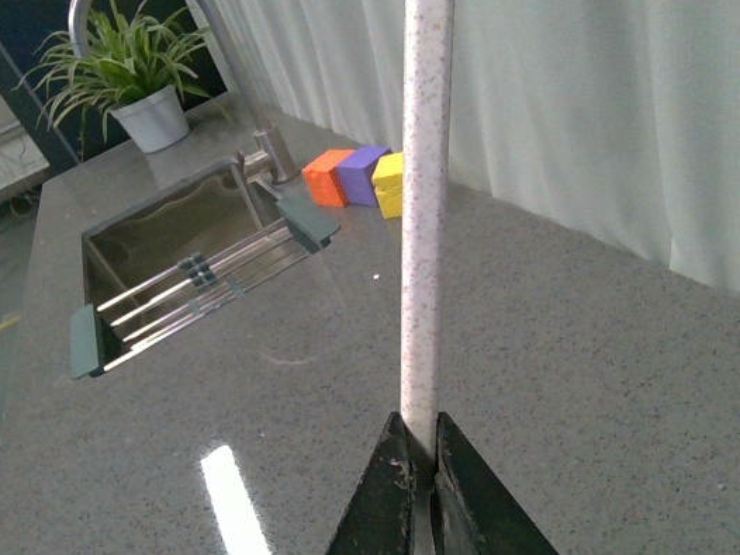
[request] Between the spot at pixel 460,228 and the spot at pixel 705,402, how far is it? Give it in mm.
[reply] 344 mm
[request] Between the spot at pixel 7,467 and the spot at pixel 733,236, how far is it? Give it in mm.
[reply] 706 mm
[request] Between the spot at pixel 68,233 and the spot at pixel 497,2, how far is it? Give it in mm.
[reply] 999 mm
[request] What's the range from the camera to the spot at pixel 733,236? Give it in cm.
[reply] 42.3 cm
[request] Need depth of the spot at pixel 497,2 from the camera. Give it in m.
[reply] 0.520 m
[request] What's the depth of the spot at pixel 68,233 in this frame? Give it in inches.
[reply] 45.7 in
